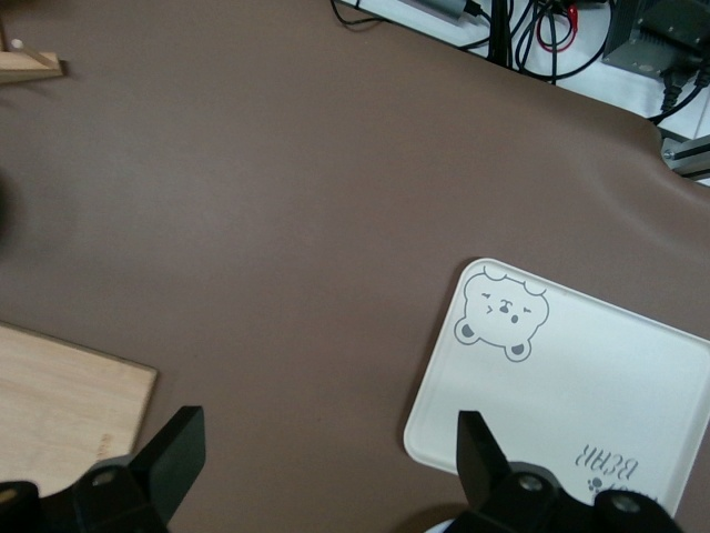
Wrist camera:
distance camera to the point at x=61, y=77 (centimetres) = 49.0
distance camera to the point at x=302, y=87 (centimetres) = 51.2
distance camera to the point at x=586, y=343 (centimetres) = 54.8
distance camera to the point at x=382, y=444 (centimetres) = 53.1
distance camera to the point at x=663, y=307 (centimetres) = 55.8
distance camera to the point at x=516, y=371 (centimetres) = 54.0
